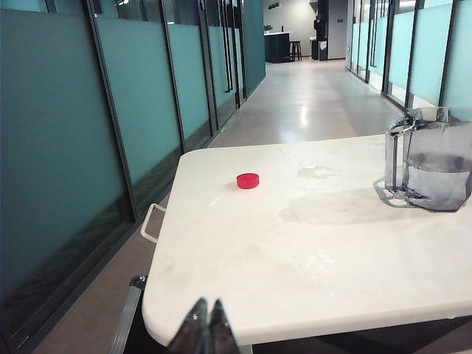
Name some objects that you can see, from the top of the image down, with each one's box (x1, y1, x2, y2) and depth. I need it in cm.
- clear glass pitcher: [385, 108, 472, 212]; 35.7 cm
- red bottle cap: [237, 173, 260, 189]; 47.8 cm

